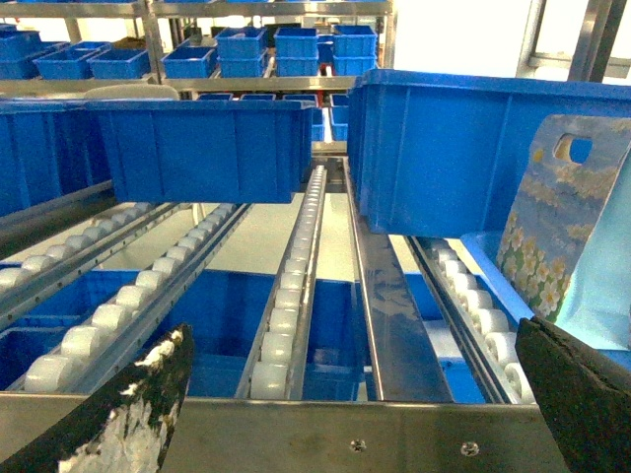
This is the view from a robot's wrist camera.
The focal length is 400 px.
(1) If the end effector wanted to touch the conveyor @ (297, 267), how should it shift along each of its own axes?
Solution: 3.7 cm to the left, 16.5 cm down, 27.6 cm forward
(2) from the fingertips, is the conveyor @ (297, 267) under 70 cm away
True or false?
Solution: true
